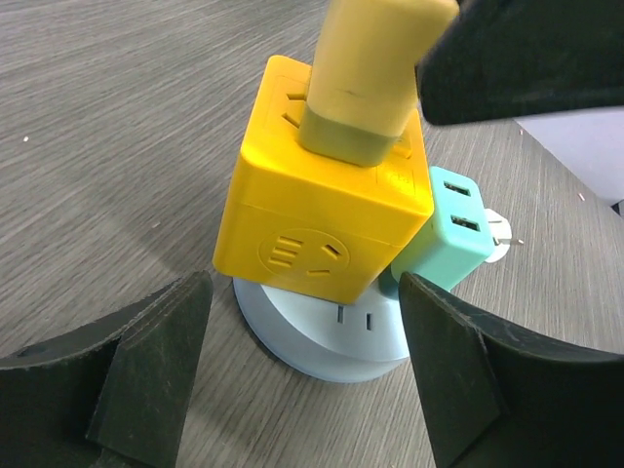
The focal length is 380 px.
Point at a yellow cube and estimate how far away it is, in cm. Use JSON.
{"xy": [315, 224], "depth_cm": 11.7}
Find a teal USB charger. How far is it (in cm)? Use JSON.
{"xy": [453, 243], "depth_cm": 13.4}
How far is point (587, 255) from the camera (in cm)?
36.9
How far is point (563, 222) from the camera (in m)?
0.379
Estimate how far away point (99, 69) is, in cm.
19.9
